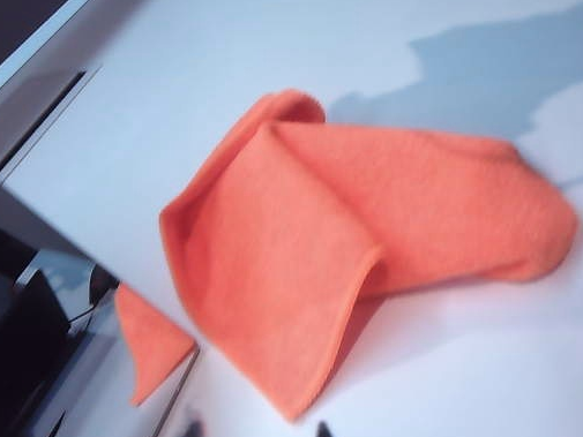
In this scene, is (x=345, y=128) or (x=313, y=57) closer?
(x=345, y=128)

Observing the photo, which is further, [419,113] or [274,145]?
[419,113]

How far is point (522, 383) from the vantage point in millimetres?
210

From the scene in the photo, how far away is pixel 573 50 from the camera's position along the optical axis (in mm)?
347

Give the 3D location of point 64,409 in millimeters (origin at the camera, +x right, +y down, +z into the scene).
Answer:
(-121, 102, 281)

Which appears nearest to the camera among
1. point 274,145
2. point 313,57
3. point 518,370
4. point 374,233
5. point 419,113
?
point 518,370

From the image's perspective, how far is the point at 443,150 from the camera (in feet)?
0.882

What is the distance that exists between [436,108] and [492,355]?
186mm

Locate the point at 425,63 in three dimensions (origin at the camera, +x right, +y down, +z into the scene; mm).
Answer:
(100, -115, 393)

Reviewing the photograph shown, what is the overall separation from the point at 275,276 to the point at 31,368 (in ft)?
0.490

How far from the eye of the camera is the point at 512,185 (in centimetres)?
24.6

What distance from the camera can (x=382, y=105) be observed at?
37.5 centimetres

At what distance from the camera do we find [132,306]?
0.309 meters

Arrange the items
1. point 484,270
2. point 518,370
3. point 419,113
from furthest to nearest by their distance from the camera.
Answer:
point 419,113 > point 484,270 > point 518,370

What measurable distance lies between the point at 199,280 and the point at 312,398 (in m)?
0.102

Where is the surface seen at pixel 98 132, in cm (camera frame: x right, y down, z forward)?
(-17.6, -7.9, 49.1)

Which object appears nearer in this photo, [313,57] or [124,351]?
[124,351]

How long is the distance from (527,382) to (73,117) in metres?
0.476

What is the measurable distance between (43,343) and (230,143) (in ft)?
0.510

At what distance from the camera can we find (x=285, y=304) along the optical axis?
25.5 cm

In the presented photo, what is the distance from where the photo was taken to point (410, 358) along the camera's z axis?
0.234 meters

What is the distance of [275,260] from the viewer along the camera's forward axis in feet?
0.870

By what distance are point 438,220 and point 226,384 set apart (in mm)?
130
